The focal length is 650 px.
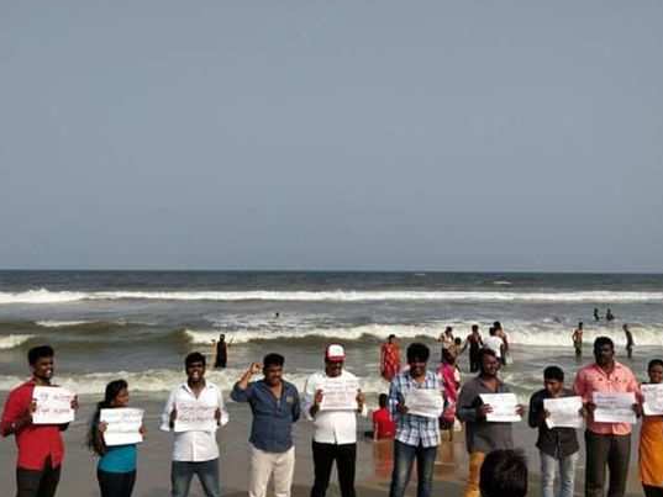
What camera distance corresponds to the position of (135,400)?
14454mm

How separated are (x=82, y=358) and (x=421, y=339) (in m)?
13.3

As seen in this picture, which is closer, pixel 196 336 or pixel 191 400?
pixel 191 400

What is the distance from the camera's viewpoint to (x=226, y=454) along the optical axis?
10377 mm

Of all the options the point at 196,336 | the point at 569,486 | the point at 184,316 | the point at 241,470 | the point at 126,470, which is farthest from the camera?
the point at 184,316

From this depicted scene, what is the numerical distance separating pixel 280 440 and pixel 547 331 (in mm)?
25240

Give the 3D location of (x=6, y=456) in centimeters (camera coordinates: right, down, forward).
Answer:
(-509, 327, 1023)

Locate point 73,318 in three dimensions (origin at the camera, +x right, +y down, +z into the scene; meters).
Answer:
(-13.30, 3.64, 33.61)

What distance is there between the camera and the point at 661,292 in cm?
6407

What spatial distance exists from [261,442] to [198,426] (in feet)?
2.16

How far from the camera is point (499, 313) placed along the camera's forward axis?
38.8m

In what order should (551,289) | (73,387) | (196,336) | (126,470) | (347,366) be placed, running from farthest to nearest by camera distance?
(551,289) → (196,336) → (347,366) → (73,387) → (126,470)

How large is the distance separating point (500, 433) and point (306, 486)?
321 centimetres

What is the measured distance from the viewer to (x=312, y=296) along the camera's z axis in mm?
54252

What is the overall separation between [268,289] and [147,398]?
52566mm

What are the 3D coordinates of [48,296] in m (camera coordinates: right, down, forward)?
(-21.24, 3.63, 48.98)

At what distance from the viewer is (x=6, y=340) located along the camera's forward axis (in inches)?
985

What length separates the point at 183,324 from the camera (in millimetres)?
31572

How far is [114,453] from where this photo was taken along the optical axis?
18.6 feet

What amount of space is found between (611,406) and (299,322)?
27.5 metres

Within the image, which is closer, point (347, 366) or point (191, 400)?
point (191, 400)

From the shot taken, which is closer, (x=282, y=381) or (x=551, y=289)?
(x=282, y=381)

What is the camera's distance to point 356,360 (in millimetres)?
21516
